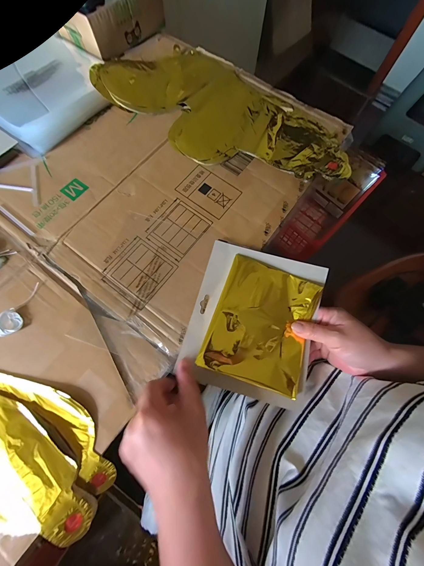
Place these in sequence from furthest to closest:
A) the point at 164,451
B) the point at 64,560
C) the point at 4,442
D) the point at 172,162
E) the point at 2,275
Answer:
1. the point at 64,560
2. the point at 172,162
3. the point at 2,275
4. the point at 4,442
5. the point at 164,451

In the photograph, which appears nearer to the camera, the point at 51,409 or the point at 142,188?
the point at 51,409

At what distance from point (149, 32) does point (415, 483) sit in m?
0.81

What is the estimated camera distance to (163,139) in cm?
41.4

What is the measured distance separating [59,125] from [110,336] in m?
0.38

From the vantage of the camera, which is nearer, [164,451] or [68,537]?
[164,451]

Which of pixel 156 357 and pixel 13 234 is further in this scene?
pixel 13 234

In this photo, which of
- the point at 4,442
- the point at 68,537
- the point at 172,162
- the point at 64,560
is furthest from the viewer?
the point at 64,560

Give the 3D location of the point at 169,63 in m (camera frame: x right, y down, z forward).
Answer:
(-0.084, -0.428, 0.460)

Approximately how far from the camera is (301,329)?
315mm

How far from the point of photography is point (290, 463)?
0.870 ft

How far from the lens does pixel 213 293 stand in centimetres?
33.3

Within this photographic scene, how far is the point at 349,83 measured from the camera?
73.03 inches

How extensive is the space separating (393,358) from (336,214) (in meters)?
0.68

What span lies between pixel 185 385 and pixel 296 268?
8.47 inches

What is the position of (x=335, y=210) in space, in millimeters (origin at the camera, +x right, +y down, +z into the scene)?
(435, -257, 833)

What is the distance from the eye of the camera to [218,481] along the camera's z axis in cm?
34.8

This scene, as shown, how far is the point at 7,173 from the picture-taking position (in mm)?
389

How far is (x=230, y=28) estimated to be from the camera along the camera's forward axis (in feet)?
3.46

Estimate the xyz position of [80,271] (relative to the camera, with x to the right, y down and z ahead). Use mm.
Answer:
(-189, -16, 338)

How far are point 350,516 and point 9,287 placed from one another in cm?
44.7

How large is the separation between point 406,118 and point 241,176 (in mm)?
1797

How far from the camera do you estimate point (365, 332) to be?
29.2cm
